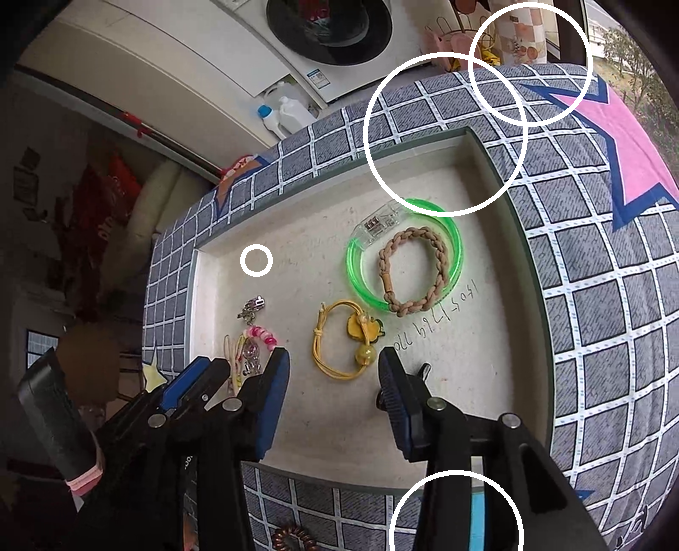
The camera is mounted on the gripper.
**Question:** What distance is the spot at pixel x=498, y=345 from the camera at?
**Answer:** 124 millimetres

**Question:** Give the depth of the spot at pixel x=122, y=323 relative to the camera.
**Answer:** 1260 millimetres

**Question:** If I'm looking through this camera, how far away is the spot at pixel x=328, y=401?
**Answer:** 172 millimetres

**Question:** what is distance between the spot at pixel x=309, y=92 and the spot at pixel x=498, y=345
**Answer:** 1365 millimetres

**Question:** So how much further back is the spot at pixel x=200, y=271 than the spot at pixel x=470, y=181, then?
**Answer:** 113 millimetres

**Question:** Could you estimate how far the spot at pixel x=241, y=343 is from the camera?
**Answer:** 221 millimetres

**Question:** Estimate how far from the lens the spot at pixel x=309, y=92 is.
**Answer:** 1021 millimetres

